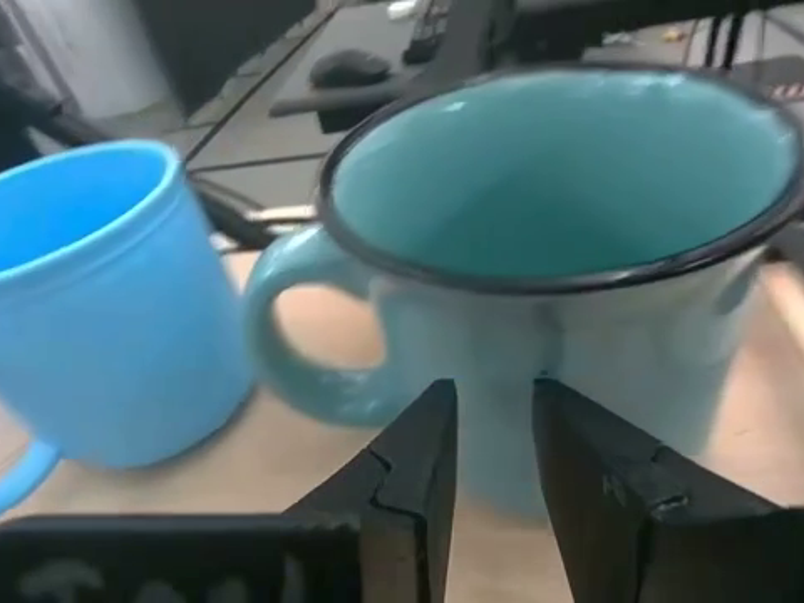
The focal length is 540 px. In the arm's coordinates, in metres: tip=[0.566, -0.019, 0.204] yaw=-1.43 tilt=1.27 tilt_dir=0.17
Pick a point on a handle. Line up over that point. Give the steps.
Handle: at (14, 486)
Where the gripper would land: (495, 395)
Error right in the image: about -0.147 m
Error up in the image: about 0.019 m, ignoring height (the point only appears below the landing spot because of the viewpoint)
Image right, in the arm's axes = (cos(yaw), sin(yaw)) = (cos(-1.43), sin(-1.43)) = (0.140, -0.990)
Image up, in the arm's axes = (-sin(yaw), cos(yaw)) = (0.990, 0.140)
Move = error right * image right + error up * image up = -0.147 * (0.140, -0.990) + 0.019 * (0.990, 0.140) = (-0.002, 0.148) m
Target = tip + move = (0.566, -0.019) + (-0.002, 0.148) = (0.564, 0.129) m
Length of the move = sqrt((-0.002)^2 + 0.148^2) = 0.148 m
Lined up before moving (within 0.02 m)? 0.148 >= 0.02, so no
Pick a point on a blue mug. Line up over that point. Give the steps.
Blue mug: at (74, 300)
Where the gripper would land: (495, 395)
Error right in the image: about -0.105 m
Error up in the image: about 0.035 m
Image right, in the arm's axes = (cos(yaw), sin(yaw)) = (cos(-1.43), sin(-1.43)) = (0.140, -0.990)
Image up, in the arm's axes = (-sin(yaw), cos(yaw)) = (0.990, 0.140)
Move = error right * image right + error up * image up = -0.105 * (0.140, -0.990) + 0.035 * (0.990, 0.140) = (0.020, 0.109) m
Target = tip + move = (0.566, -0.019) + (0.020, 0.109) = (0.586, 0.090) m
Length of the move = sqrt(0.020^2 + 0.109^2) = 0.111 m
Lined up before moving (within 0.02 m)? 0.111 >= 0.02, so no
